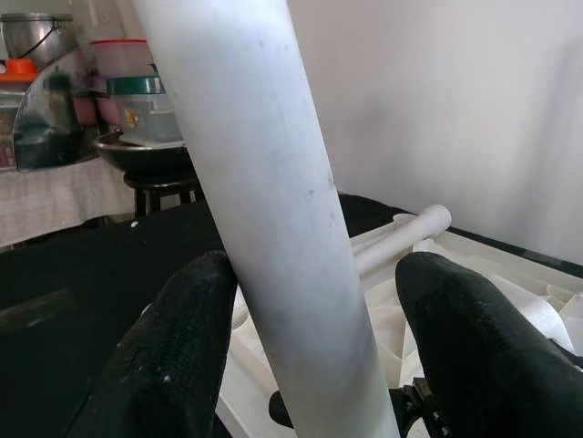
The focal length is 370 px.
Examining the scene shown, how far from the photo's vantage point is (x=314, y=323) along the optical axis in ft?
0.272

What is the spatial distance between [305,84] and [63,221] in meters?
1.200

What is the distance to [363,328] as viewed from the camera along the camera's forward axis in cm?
8.9

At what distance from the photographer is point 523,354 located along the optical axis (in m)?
0.058

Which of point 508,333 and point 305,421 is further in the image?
point 305,421

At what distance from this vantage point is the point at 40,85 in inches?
40.16

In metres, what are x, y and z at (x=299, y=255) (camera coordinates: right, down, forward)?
(0.001, 0.008, 0.079)

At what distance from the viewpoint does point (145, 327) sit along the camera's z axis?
0.065m

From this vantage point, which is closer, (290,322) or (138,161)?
(290,322)

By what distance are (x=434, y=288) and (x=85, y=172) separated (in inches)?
47.17

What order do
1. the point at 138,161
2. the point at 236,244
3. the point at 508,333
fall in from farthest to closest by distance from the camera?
the point at 138,161, the point at 236,244, the point at 508,333

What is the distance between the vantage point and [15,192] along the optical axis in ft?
3.263

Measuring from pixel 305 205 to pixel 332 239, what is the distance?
0.035 ft

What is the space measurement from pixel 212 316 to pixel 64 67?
1.280m

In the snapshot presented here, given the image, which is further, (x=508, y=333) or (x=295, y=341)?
(x=295, y=341)

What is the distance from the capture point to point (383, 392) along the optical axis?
9.7cm

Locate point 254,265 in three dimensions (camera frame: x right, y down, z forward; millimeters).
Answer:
(-9, 11, 81)

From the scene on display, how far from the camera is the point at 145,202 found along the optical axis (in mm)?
997

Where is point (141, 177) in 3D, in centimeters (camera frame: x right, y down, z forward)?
(-37.5, -9.7, 91.6)

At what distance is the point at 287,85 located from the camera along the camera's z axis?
0.073 meters

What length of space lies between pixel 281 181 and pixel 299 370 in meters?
0.045

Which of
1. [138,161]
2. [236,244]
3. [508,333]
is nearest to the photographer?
[508,333]

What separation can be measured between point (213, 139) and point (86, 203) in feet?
3.914
